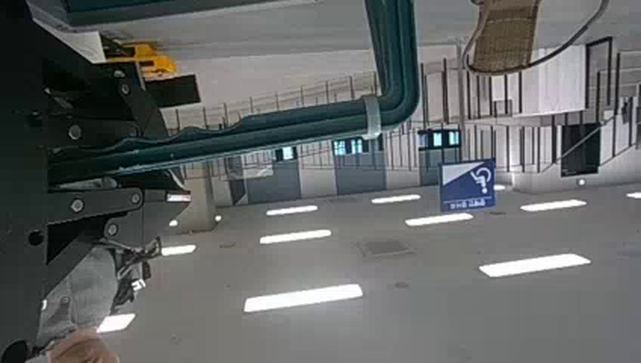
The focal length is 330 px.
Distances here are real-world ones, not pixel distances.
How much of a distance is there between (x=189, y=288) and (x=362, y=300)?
2.19 m

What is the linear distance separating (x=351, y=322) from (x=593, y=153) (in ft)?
19.75

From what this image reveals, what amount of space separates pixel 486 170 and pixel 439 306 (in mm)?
1748

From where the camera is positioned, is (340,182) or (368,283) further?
(340,182)

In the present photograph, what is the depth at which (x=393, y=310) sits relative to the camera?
312.3 cm

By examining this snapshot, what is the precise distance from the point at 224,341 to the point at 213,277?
1.51 m

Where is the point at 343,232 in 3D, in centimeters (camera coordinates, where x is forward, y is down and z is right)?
(563.5, 80.4, 36.5)

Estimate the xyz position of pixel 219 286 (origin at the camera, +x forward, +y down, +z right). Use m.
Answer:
(4.035, 1.252, -1.265)

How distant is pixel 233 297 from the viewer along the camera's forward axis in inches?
147.09

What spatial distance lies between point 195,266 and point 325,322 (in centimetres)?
252.8

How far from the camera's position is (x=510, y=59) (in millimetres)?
1767

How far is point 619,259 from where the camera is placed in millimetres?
3571

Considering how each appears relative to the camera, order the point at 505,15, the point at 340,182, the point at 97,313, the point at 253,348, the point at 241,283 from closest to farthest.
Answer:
the point at 97,313
the point at 505,15
the point at 253,348
the point at 241,283
the point at 340,182

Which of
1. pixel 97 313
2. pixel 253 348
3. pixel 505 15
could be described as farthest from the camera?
pixel 253 348

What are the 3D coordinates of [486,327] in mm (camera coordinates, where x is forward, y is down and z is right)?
(2711, 1186, 1359)

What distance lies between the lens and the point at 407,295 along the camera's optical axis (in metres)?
3.38

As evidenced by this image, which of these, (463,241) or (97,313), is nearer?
(97,313)

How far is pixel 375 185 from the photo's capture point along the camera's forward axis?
345.30 inches

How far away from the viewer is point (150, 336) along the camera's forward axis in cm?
311.4

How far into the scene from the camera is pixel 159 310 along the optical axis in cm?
359.2

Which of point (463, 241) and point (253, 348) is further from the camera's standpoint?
point (463, 241)

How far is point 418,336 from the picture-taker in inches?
107.02

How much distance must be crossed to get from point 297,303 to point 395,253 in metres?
1.68
